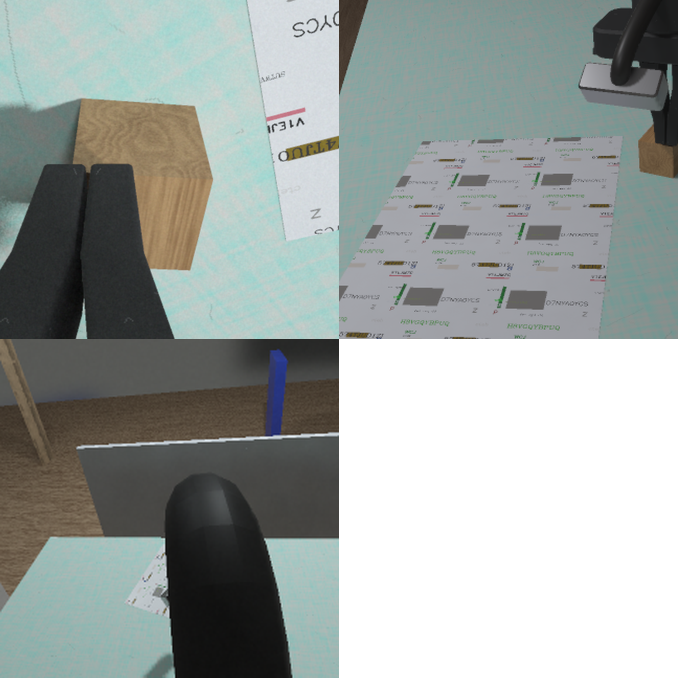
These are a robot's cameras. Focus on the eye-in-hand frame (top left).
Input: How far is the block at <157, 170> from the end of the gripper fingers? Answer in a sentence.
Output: Distance from the claw tips to the block at <157, 170> is estimated at 1.7 cm.
